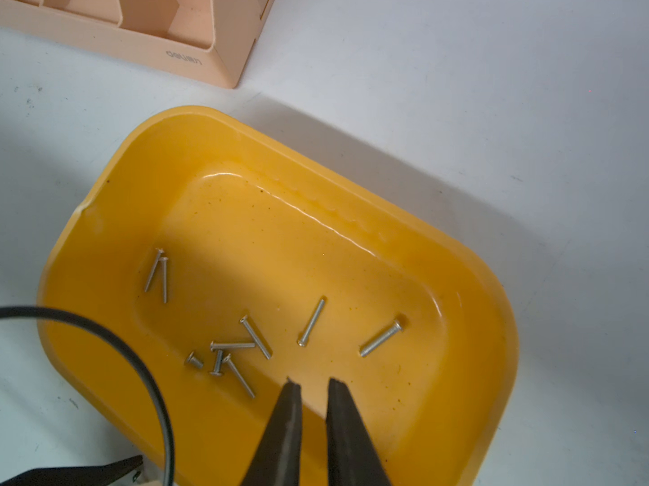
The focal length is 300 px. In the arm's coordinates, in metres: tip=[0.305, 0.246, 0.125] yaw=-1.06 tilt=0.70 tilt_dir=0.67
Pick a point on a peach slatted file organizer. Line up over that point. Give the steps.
Peach slatted file organizer: pixel (175, 16)
Going straight down, the gripper lands at: (330, 346)
Error right in the picture ~ -0.141 m
Error up in the picture ~ 0.265 m
Picture right, in the arm's axes = (cos(yaw), sin(yaw)) = (cos(-1.06), sin(-1.06)) = (0.489, -0.872)
Picture up, in the arm's axes = (-sin(yaw), cos(yaw)) = (0.872, 0.489)
Move = error right * picture right + error up * picture up = -0.141 * (0.489, -0.872) + 0.265 * (0.872, 0.489) = (0.162, 0.253) m
Goal = tip + move = (0.305, 0.246) + (0.162, 0.253) = (0.467, 0.499) m
Distance to move = sqrt(0.162**2 + 0.253**2) = 0.300 m
Lined up before the move (within 0.02 m)? 0.300 >= 0.02, so no
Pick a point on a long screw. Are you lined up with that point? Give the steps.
Long screw: pixel (394, 328)
Going straight down, the gripper lands at: (330, 346)
Error right in the picture ~ 0.042 m
Error up in the picture ~ 0.012 m
Picture right, in the arm's axes = (cos(yaw), sin(yaw)) = (cos(-1.06), sin(-1.06)) = (0.489, -0.872)
Picture up, in the arm's axes = (-sin(yaw), cos(yaw)) = (0.872, 0.489)
Move = error right * picture right + error up * picture up = 0.042 * (0.489, -0.872) + 0.012 * (0.872, 0.489) = (0.031, -0.031) m
Goal = tip + move = (0.305, 0.246) + (0.031, -0.031) = (0.336, 0.215) m
Distance to move = sqrt(0.031**2 + (-0.031)**2) = 0.044 m
Lined up (within 0.02 m)? 0.044 >= 0.02, so no
